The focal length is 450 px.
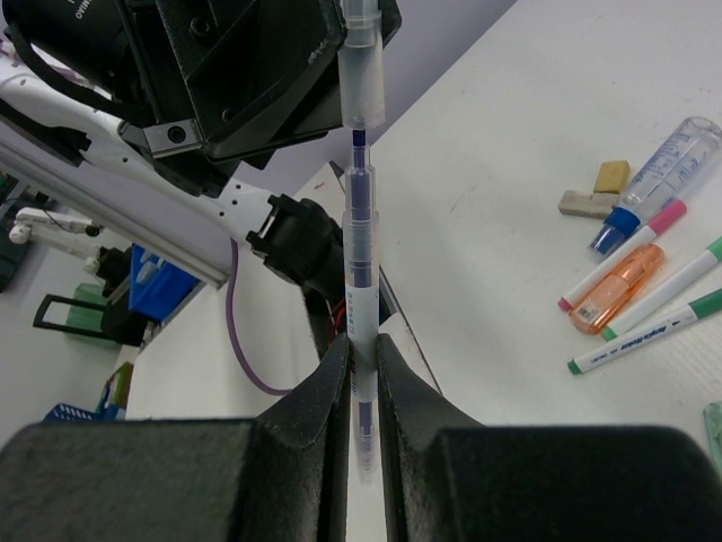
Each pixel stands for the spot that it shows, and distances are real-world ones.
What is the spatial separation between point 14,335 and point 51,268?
56.2cm

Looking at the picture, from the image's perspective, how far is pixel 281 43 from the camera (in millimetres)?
106

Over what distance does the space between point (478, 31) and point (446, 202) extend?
1.173ft

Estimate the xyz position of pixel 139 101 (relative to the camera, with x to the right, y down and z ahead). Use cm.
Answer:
(-11.9, -9.1, 22.6)

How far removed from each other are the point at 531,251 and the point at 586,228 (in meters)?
0.051

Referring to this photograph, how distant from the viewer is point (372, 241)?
126 millimetres

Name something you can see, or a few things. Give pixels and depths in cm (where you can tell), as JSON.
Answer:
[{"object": "orange highlighter", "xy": [615, 289], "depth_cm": 34.0}, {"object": "grey block", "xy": [586, 203], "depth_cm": 39.7}, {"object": "tan block", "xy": [612, 174], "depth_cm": 39.2}, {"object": "blue-capped clear marker", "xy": [665, 182]}, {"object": "green-capped pen", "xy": [649, 334], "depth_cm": 31.4}, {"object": "clear pen", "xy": [359, 226]}]

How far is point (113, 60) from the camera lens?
0.682 feet

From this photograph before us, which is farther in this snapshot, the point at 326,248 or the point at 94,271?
the point at 94,271

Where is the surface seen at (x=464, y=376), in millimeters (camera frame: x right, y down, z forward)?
(86, 90, 407)

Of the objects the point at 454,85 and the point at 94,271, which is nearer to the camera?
the point at 454,85

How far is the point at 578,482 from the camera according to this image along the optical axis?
31 mm

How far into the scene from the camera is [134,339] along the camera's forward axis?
1.802m

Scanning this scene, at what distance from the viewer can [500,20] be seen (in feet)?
2.167

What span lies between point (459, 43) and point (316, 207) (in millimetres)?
423

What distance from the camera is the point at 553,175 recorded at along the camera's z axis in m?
0.451

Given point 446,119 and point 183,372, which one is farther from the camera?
point 183,372

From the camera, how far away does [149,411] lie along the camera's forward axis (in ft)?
2.608
